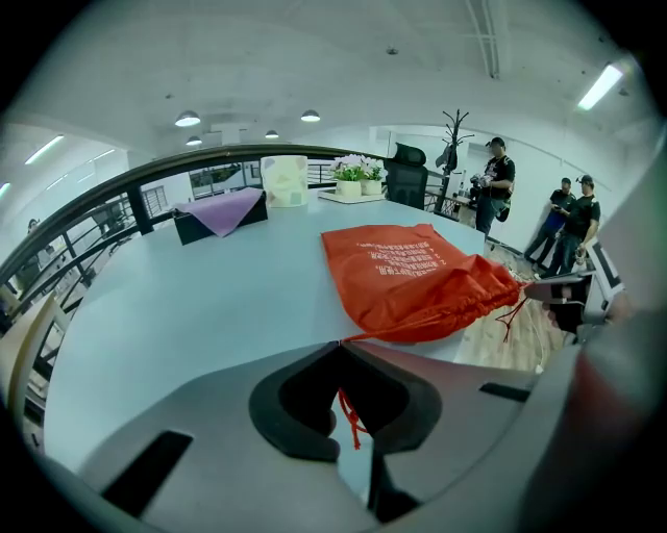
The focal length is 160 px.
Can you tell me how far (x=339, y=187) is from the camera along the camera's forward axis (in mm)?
677

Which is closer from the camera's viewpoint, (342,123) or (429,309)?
(429,309)

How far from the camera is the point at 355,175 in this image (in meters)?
0.635

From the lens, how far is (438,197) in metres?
1.658

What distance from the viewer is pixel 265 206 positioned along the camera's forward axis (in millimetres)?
419

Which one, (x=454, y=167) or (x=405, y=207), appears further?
(x=454, y=167)

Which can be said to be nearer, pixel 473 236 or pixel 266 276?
pixel 266 276

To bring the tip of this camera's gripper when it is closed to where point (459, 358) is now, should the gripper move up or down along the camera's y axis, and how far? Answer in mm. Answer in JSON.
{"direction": "down", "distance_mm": 45}

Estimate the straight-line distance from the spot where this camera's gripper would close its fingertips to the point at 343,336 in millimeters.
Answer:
46

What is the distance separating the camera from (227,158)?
1.744 feet

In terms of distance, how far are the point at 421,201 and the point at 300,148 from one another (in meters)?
1.170

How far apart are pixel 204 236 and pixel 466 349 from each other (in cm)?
53.5

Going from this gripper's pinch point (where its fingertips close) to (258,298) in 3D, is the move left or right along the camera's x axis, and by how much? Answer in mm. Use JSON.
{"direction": "left", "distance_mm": 106}

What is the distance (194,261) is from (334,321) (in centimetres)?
28.9

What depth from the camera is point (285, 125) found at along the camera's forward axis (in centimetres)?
424.6

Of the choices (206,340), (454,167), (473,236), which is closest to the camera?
(206,340)

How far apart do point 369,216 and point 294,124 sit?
19.841 ft

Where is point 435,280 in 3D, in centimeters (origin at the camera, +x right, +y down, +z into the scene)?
(10.5, 1.7, 14.9)

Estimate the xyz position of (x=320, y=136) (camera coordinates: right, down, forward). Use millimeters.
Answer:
(-482, -4137, 4268)

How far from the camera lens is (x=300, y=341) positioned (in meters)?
0.143

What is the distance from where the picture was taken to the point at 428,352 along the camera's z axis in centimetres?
13.7

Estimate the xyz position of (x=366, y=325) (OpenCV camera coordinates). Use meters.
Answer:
(0.030, 0.060, 0.146)

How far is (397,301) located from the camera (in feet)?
0.486

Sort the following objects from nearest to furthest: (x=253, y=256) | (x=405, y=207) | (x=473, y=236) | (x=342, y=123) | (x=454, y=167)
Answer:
(x=253, y=256) < (x=473, y=236) < (x=405, y=207) < (x=454, y=167) < (x=342, y=123)

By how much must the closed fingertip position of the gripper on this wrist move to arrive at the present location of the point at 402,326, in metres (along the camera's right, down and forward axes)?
(0.054, 0.004, 0.023)

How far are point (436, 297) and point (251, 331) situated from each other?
0.197 m

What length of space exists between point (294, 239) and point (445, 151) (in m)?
1.960
